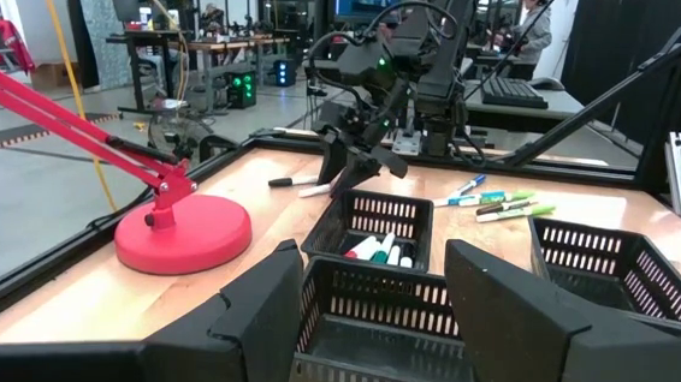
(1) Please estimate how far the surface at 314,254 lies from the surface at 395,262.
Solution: Approximately 9.3 centimeters.
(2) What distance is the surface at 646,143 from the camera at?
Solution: Approximately 63.8 centimeters.
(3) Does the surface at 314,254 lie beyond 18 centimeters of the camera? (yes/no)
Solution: Yes.
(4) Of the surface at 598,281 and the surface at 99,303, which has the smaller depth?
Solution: The surface at 99,303.
